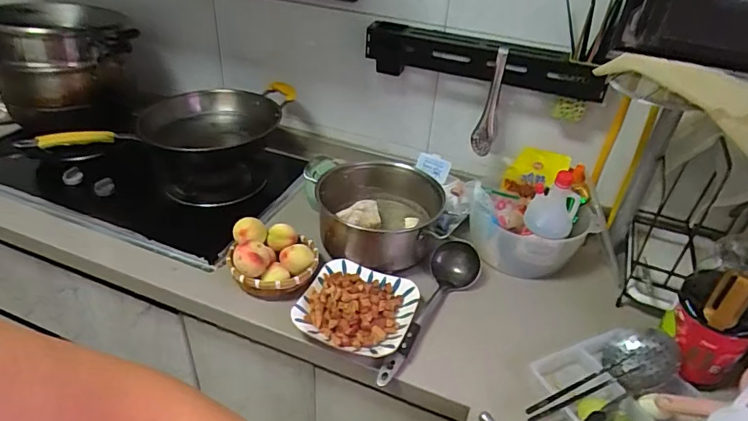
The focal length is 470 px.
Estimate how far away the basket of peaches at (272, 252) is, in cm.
85.1
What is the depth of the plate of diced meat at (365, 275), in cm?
80.1
